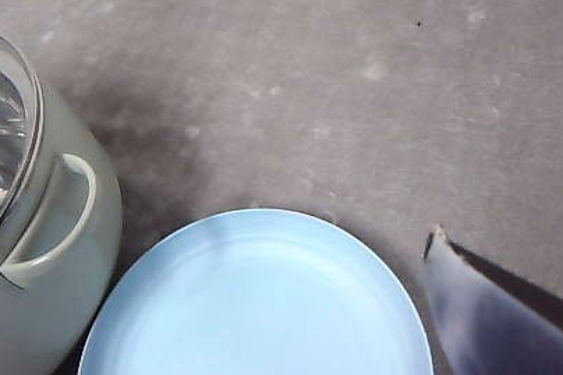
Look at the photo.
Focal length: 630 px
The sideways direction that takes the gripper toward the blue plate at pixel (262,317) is right.
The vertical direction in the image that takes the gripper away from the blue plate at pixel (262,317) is up.
